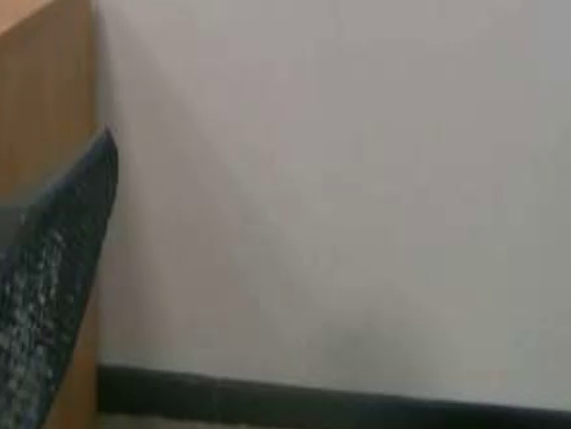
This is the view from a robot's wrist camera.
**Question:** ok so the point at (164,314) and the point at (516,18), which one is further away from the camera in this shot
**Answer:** the point at (164,314)

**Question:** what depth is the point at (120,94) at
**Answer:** 74.0 cm

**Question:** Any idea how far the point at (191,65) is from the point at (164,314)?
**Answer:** 26.0 cm

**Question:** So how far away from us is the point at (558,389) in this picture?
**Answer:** 86.7 cm

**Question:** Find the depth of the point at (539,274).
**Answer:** 80.6 cm

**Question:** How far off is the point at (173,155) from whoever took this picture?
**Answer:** 76.4 cm

